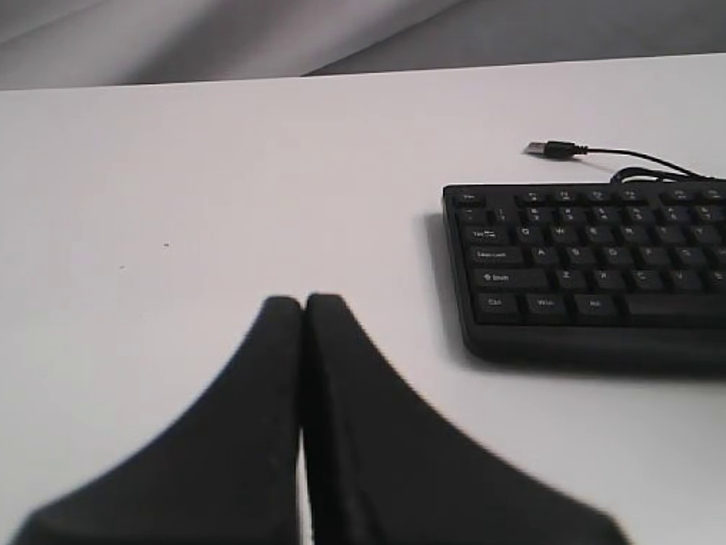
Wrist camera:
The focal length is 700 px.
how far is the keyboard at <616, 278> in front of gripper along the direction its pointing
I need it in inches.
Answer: 8.8 inches.
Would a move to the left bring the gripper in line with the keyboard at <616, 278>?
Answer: Nope.
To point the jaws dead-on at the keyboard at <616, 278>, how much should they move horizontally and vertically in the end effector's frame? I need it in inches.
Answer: Right by 6.4 inches / down by 3.9 inches.
